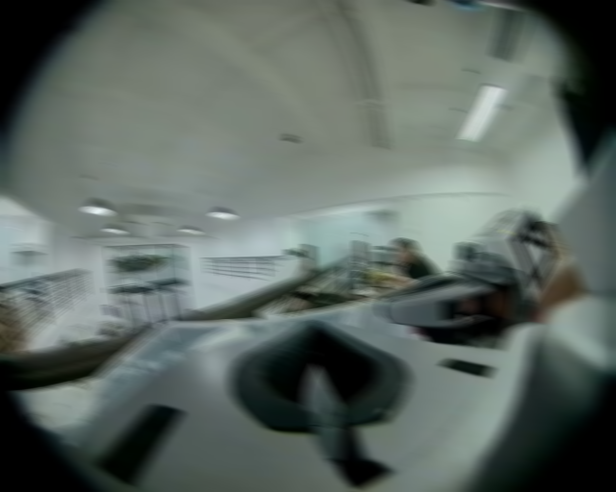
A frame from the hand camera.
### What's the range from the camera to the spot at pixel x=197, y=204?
Roughly 14.6 ft.

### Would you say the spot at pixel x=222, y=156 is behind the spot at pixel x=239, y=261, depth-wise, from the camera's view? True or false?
False.

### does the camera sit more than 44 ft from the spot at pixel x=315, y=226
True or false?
False.

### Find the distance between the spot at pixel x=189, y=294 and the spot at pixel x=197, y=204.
Roughly 14.2 ft.

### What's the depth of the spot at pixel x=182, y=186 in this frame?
Roughly 11.2 ft.

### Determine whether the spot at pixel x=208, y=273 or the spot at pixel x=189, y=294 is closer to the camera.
The spot at pixel x=189, y=294.

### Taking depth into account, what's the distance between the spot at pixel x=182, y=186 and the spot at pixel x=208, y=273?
Roughly 15.2 ft.

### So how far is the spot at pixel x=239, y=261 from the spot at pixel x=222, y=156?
Roughly 12.6 ft.

